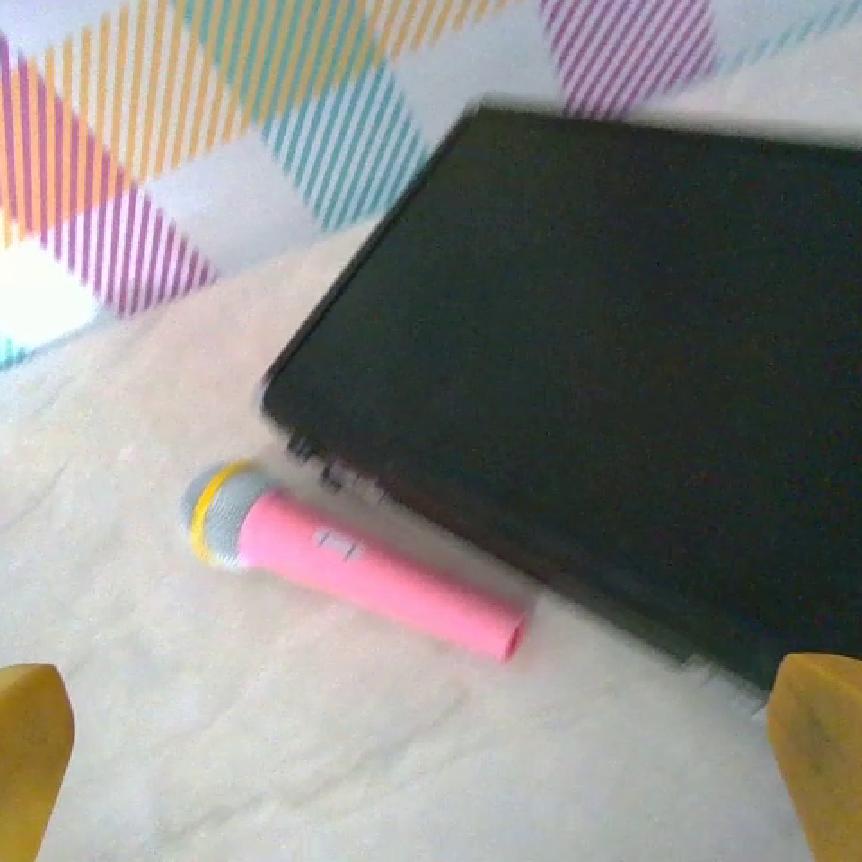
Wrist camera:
Sighting down the gripper, is the pink stick located at x=361, y=562 within 2 in of that line?
(A) Yes
(B) No
Answer: B
Would the gripper have to move left or right to meet the box located at x=683, y=361?
(A) right
(B) left
Answer: A
how much further does the gripper need to advance to be level with the pink stick located at x=361, y=562
(A) 0.9 in
(B) 7.1 in
(C) 1.8 in
(D) 3.6 in
Answer: B
